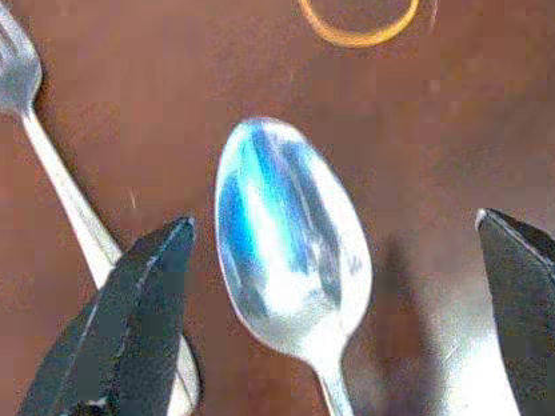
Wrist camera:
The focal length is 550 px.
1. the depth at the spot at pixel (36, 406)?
0.07 m.
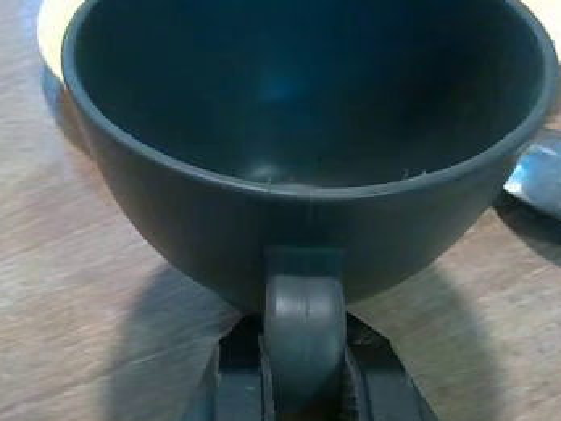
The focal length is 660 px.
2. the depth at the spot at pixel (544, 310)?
0.18 m.
